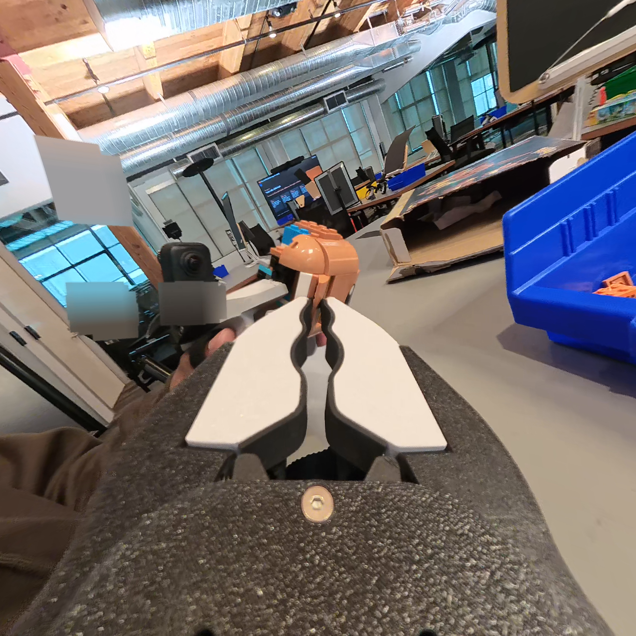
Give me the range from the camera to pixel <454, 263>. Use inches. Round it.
15 inches
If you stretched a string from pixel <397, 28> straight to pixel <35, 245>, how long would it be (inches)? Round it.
287 inches
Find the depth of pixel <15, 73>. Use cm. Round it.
206 centimetres
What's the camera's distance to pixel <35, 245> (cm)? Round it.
424 centimetres
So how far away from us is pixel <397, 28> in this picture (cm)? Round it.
488 centimetres
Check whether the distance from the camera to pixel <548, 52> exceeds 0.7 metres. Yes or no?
no
